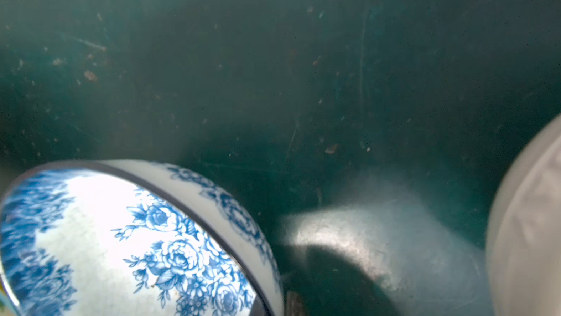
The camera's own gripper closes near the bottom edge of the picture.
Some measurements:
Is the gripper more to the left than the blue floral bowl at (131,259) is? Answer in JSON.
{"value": false}
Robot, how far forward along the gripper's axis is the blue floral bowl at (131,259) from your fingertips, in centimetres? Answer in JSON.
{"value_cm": 3}
